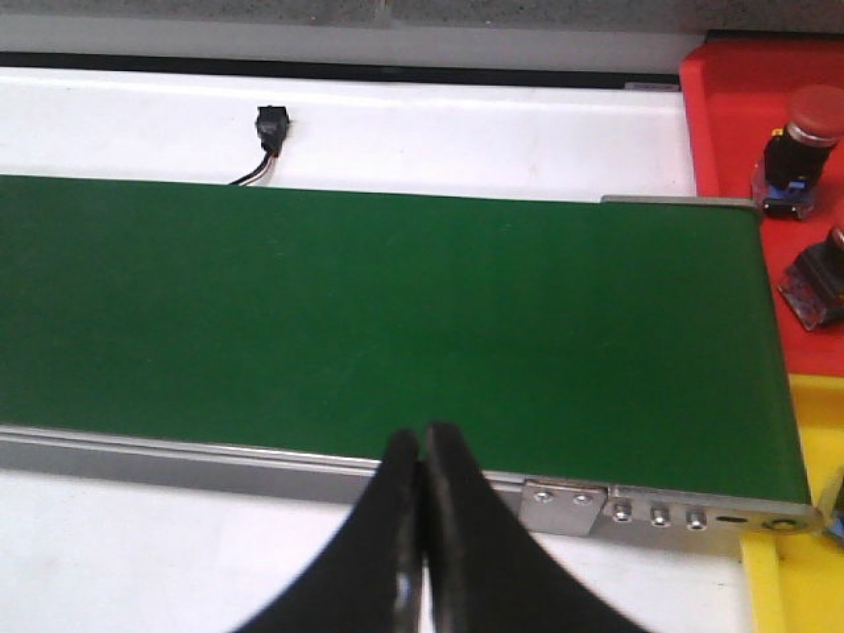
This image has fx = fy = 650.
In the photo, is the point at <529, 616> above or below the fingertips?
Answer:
below
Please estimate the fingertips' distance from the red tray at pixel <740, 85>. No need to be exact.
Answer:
45 cm
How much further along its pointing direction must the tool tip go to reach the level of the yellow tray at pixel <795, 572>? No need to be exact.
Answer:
14 cm
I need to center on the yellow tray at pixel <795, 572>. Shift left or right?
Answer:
right
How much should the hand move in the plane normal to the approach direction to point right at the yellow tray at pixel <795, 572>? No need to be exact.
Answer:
right 17 cm; down 15 cm
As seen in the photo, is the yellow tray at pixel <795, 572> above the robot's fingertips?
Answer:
no
